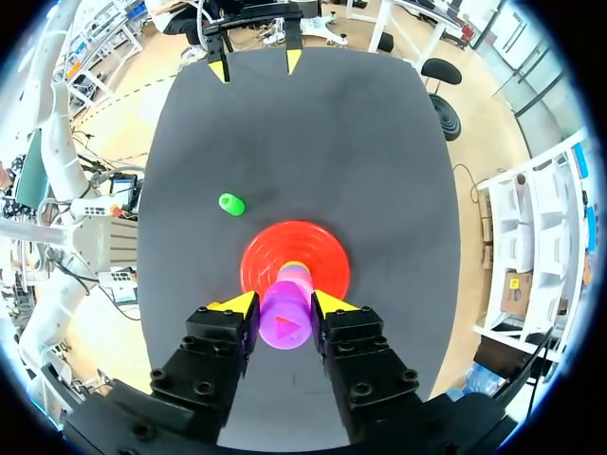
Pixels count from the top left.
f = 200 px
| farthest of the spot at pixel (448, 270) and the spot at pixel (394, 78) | the spot at pixel (394, 78) |
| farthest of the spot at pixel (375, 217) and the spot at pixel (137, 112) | the spot at pixel (137, 112) |
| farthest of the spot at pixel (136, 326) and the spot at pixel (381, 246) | the spot at pixel (136, 326) |
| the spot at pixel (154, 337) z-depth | 308 millimetres |
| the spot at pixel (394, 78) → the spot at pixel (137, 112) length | 1951 millimetres |
